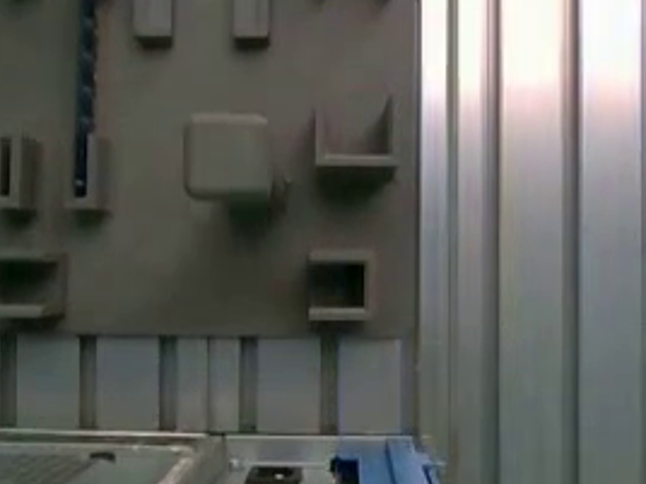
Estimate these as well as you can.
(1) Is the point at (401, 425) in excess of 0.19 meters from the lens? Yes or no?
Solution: Yes.
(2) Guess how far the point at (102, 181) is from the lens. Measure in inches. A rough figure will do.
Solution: ~18 inches.
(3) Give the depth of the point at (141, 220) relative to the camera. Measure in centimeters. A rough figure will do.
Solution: ~47 centimeters.
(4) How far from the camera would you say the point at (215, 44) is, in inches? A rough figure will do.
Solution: ~18 inches.
